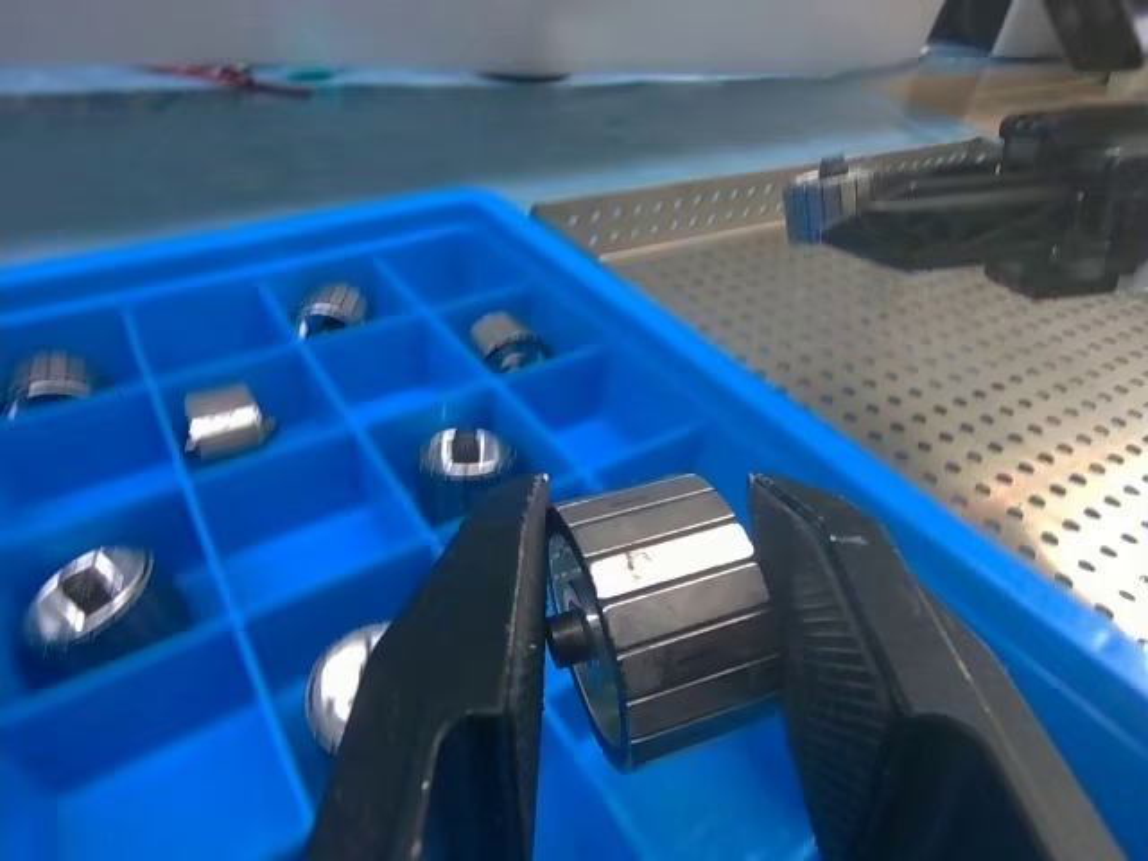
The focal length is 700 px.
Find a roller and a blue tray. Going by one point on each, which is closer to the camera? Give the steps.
Roller: pixel (668, 610), depth ~ 8.2 cm
Blue tray: pixel (592, 268), depth ~ 27.7 cm
Compare the depths: 8.2 < 27.7
Answer: roller
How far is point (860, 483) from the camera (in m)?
0.188
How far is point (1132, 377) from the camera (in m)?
0.348
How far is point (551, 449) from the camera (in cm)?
21.8
